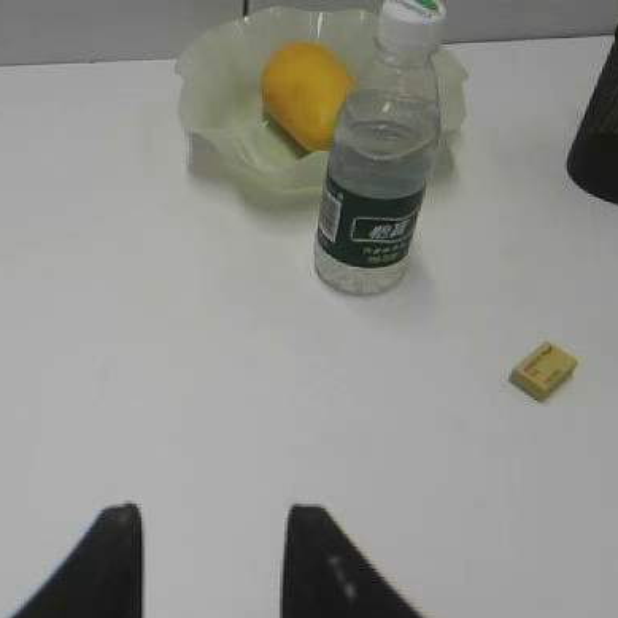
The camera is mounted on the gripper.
| jaws-to-bottle seen at <375, 175> translation | right 94 mm, up 14 mm, forward 335 mm |
